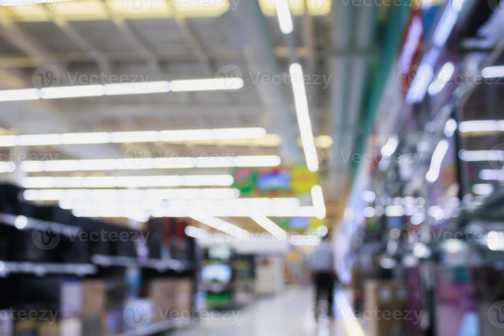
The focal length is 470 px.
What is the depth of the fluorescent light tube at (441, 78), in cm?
337.1
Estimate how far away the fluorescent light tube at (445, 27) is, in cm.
309.2
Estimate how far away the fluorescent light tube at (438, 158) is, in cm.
351.6
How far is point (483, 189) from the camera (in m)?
2.410
